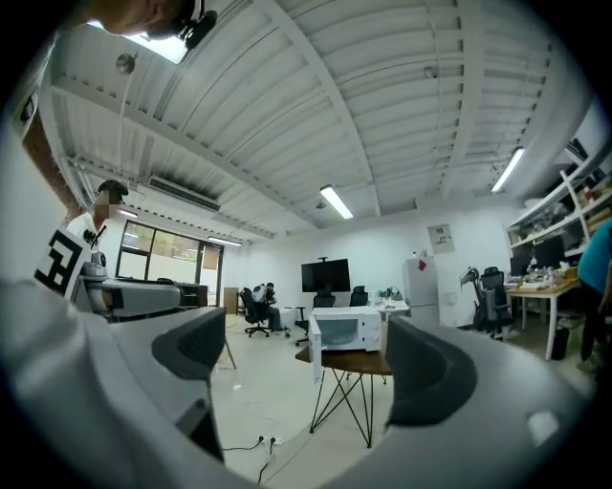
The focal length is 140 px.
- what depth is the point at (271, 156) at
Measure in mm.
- About 1995 mm.
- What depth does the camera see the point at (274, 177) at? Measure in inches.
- Depth: 95.0 in.
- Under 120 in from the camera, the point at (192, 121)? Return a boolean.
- True
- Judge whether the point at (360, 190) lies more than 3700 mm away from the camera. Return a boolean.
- False
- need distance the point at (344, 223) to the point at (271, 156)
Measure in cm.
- Just about 274.9 cm.
